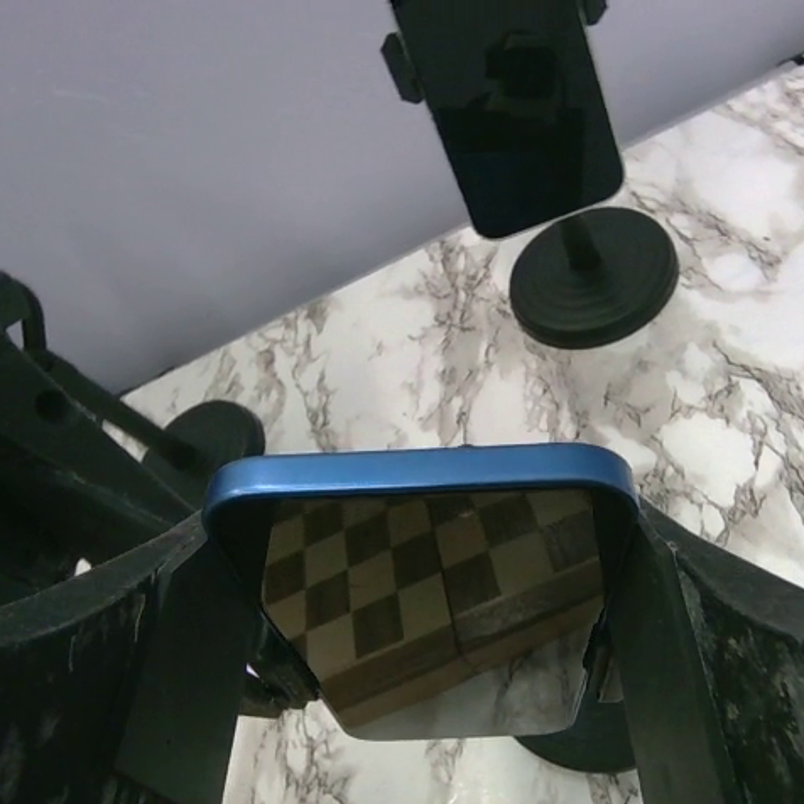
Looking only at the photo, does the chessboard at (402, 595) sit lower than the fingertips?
Yes.

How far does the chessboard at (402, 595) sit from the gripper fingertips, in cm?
Approximately 2.8 centimetres.

